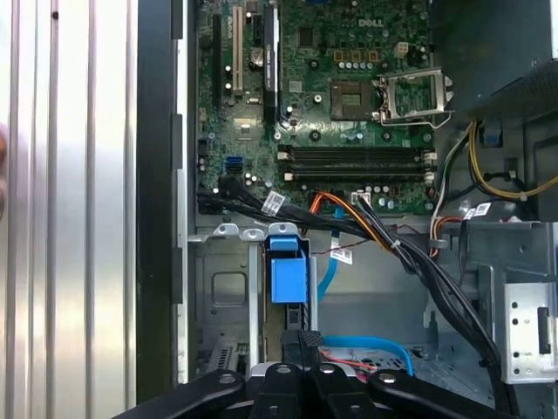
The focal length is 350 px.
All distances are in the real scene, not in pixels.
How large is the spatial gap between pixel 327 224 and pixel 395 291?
0.138 meters

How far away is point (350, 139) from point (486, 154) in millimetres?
155

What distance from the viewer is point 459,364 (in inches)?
12.68

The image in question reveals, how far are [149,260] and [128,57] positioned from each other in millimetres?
281

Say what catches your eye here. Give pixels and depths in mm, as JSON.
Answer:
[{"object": "disk", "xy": [288, 273], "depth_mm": 208}]

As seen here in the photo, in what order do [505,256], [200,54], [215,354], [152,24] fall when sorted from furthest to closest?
[200,54] → [215,354] → [505,256] → [152,24]

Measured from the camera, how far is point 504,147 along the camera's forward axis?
14.75 inches

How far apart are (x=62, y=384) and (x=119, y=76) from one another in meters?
0.326

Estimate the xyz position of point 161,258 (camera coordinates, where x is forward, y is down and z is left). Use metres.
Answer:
(0.188, 0.024, 0.063)

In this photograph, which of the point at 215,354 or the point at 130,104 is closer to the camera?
the point at 215,354

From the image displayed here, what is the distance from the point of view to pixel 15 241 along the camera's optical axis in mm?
353

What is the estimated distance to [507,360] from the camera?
0.682ft

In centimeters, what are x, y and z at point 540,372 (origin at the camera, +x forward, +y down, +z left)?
(20.9, 9.6, -16.1)

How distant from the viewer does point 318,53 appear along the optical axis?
35.9cm

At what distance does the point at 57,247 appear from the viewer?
35.5cm

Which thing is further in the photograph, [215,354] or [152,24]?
[215,354]

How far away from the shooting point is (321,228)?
0.298m

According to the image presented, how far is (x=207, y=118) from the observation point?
1.146 ft
